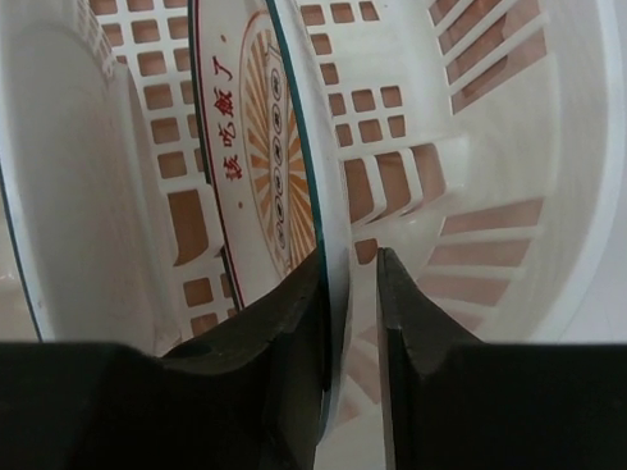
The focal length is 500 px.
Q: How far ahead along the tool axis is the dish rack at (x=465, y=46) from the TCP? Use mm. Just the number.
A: 195
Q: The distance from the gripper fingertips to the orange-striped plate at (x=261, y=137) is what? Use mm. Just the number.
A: 91
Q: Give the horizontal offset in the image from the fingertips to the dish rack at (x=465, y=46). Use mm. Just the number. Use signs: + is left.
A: -62
